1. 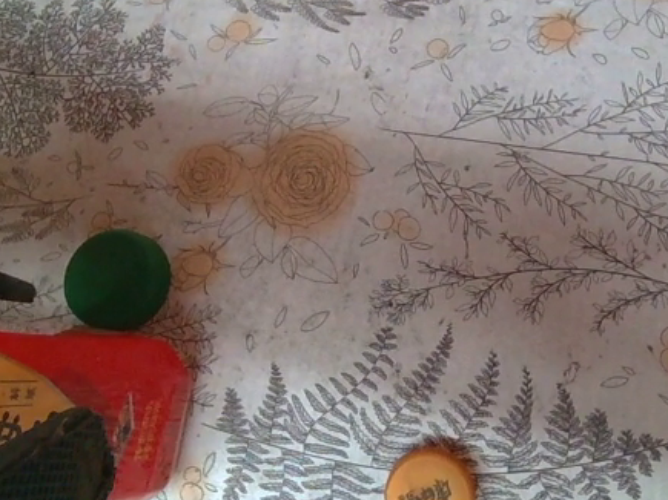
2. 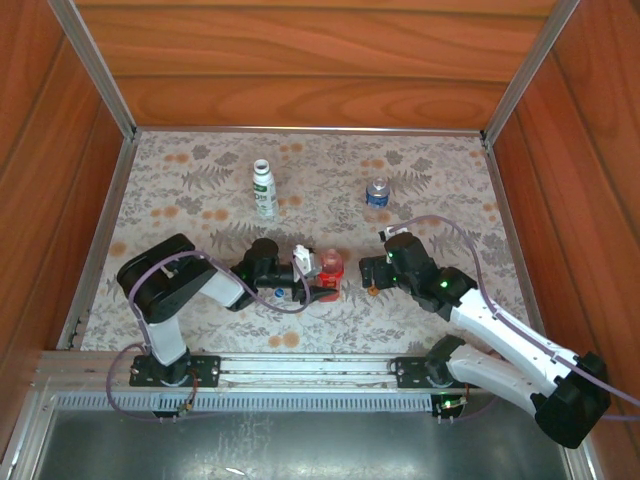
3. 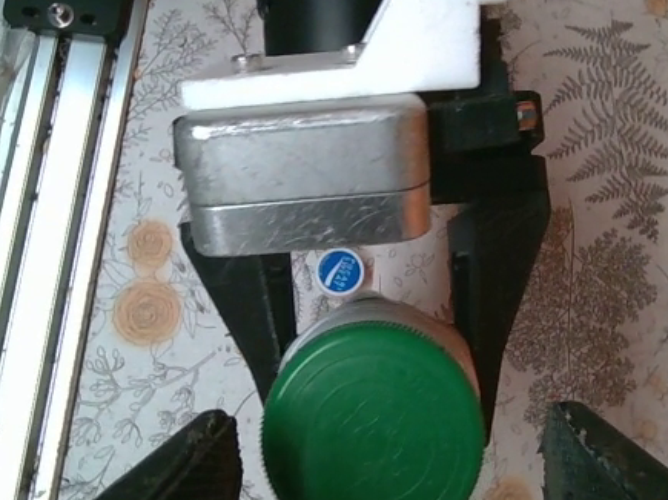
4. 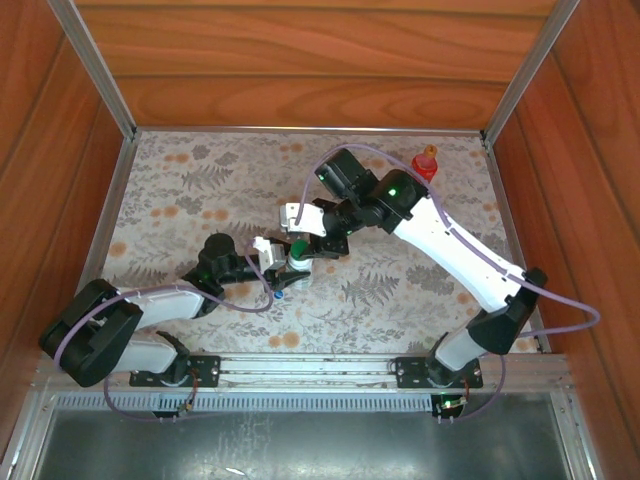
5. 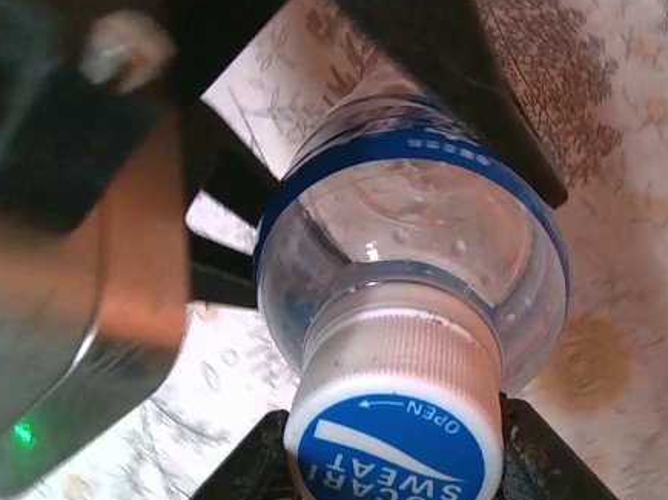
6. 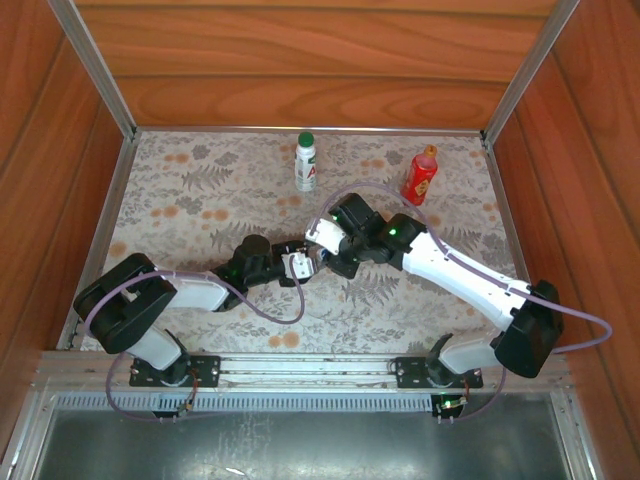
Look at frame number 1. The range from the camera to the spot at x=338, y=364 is 222 millimeters.
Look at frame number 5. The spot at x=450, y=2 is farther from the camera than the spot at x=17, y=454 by 27 millimeters.
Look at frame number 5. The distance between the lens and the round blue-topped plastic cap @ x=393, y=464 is 80 millimeters.
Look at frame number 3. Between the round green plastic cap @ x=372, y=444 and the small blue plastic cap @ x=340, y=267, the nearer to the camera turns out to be the round green plastic cap.
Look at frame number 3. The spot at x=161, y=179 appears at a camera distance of 374 millimeters.
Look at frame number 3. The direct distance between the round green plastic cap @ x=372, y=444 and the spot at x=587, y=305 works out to 305 millimeters.
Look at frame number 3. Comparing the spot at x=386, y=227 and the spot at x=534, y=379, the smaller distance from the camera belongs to the spot at x=386, y=227.
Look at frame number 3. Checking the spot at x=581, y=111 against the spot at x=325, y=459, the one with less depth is the spot at x=325, y=459.
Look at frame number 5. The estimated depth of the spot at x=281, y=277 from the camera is 113 millimeters.
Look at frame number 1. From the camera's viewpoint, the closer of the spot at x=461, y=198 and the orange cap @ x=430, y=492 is the orange cap @ x=430, y=492.
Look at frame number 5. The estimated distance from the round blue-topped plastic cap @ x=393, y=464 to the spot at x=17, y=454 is 44 millimeters.
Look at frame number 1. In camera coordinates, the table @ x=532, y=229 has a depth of 217 millimeters.
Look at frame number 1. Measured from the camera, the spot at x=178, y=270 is 245 millimeters away.
